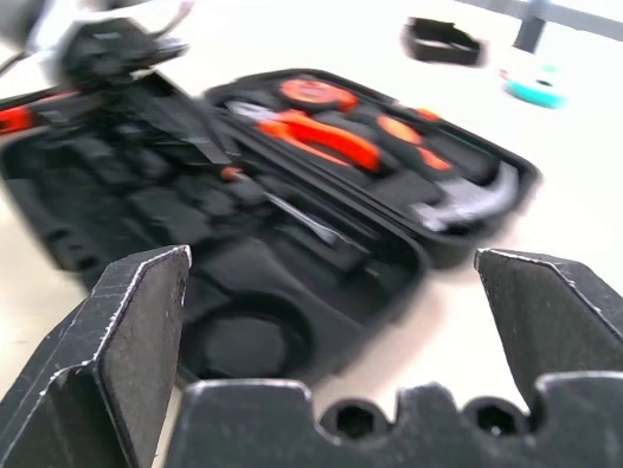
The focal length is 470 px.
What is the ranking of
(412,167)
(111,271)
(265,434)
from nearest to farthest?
1. (265,434)
2. (111,271)
3. (412,167)

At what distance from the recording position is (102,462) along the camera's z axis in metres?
0.06

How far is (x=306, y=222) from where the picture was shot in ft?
0.90

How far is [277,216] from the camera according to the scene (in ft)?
0.91

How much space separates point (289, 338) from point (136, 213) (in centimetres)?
12.1

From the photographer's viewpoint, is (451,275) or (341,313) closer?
(341,313)

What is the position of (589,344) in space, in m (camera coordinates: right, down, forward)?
(0.039, 0.016, 0.065)

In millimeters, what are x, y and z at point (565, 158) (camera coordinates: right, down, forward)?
(239, -71, 443)

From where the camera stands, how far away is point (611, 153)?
46.3 cm

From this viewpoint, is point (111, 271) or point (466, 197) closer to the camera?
point (111, 271)

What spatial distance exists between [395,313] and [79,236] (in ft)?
0.52

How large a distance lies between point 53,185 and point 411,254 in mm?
217

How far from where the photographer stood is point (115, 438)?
0.201ft

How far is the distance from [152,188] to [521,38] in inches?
31.16

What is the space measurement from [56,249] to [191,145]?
9.8 centimetres

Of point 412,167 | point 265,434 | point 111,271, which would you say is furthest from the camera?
point 412,167

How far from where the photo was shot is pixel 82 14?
0.26 meters

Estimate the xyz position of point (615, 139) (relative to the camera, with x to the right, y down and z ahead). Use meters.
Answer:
(0.319, -0.100, 0.494)

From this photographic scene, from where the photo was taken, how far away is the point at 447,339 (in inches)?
9.53

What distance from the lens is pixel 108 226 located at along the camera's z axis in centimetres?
26.2

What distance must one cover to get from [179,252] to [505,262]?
2.57 inches

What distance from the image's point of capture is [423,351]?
23.3 cm

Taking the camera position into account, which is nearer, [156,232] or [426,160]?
[156,232]
